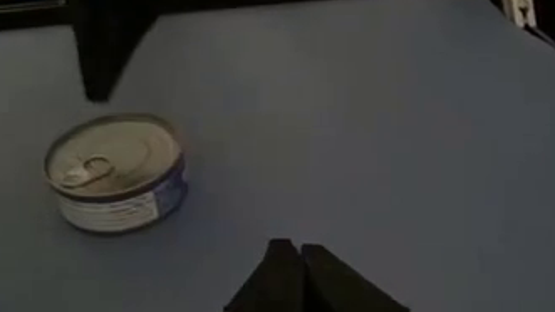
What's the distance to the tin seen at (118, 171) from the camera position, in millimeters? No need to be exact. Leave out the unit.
318

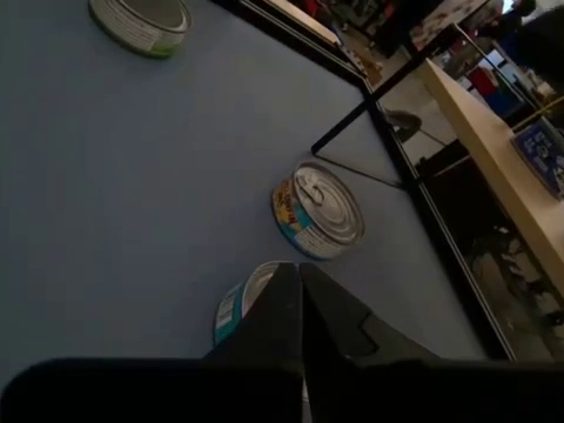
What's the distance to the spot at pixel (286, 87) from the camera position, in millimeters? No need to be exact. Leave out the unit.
484

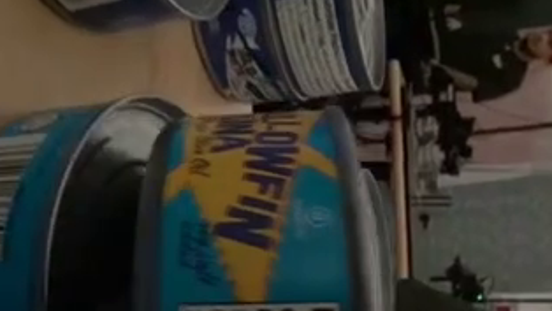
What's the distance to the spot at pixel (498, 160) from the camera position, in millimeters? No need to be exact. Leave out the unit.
3336

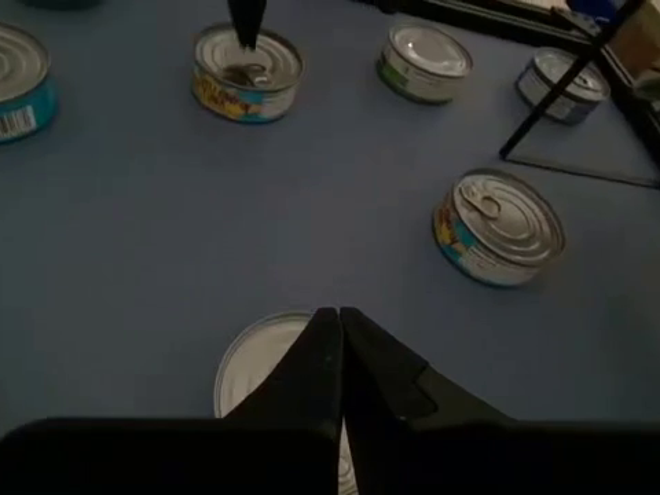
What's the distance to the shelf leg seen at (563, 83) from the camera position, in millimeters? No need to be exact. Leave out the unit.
354

